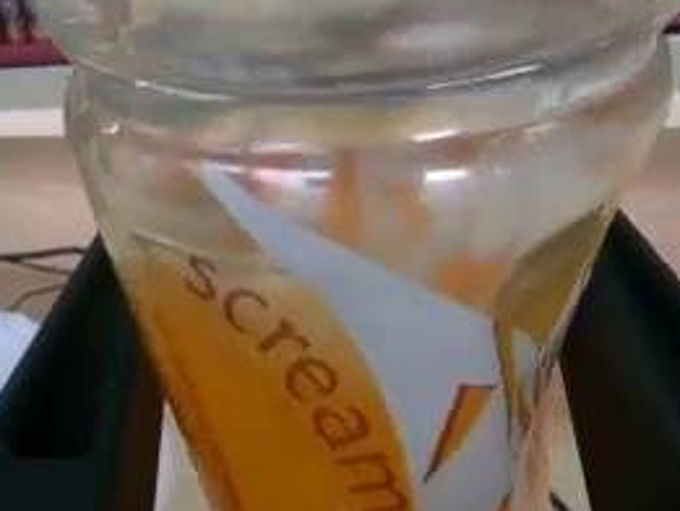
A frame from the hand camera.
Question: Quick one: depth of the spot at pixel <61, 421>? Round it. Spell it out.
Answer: nine centimetres

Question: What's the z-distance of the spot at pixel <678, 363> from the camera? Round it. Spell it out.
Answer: nine centimetres

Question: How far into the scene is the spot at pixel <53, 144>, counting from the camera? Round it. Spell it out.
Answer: sixty-seven centimetres

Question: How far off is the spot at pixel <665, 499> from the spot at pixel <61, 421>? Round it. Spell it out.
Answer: six centimetres

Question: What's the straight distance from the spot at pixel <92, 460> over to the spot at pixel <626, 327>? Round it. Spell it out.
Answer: six centimetres

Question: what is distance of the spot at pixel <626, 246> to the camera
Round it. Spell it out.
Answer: eleven centimetres

